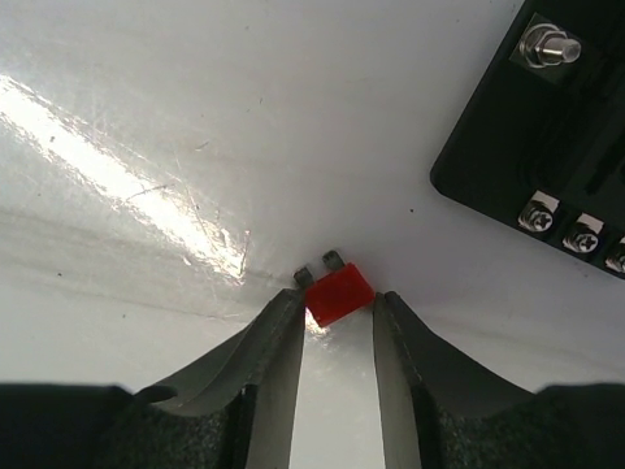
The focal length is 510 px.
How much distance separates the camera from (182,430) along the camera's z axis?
0.142ft

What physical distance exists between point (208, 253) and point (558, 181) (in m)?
0.09

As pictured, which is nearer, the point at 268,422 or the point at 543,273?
the point at 268,422

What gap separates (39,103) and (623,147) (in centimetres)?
14.1

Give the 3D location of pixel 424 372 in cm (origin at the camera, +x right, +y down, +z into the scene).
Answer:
(1.9, 2.3, 8.4)

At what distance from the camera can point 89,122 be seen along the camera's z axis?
0.437ft

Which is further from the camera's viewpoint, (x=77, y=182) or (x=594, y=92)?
(x=77, y=182)

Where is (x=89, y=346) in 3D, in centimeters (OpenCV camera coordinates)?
(-6.8, 3.4, 15.9)

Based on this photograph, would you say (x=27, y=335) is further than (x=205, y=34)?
Yes

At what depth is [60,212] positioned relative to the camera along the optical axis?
0.468 feet

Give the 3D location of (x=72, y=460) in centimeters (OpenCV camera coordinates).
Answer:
(-1.5, 1.4, 3.2)

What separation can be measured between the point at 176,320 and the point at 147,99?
0.211 feet

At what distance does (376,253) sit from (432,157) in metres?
0.03

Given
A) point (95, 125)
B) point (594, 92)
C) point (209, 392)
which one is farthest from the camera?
point (95, 125)

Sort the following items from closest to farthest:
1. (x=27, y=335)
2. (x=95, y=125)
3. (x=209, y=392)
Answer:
(x=209, y=392), (x=95, y=125), (x=27, y=335)

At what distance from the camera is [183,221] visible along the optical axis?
143 mm

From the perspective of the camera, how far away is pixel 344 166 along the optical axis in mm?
136

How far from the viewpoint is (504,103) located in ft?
0.41

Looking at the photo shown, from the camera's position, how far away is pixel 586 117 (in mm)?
113

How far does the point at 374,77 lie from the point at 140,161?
0.211 ft

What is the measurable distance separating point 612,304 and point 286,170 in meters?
0.11

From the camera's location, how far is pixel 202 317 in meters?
0.15

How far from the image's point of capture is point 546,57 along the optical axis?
11.3 centimetres
